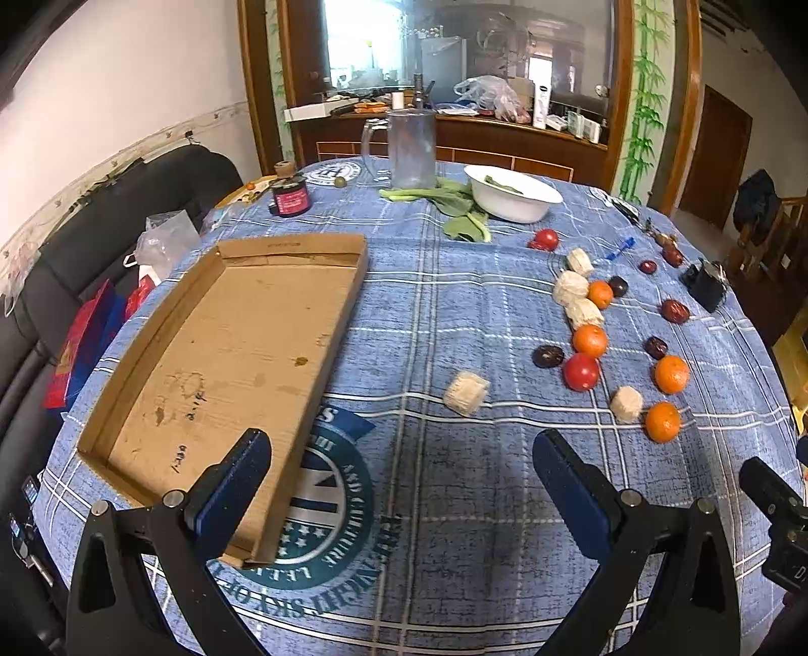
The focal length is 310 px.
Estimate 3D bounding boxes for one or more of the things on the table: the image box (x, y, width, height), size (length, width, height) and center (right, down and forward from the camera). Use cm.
beige cube: [443, 371, 47, 46], [2.5, 2.3, 2.2], [4.3, 4.7, 20.8] cm
red tomato: [563, 353, 37, 39], [2.6, 2.5, 2.3], [13.8, 3.7, 21.4] cm

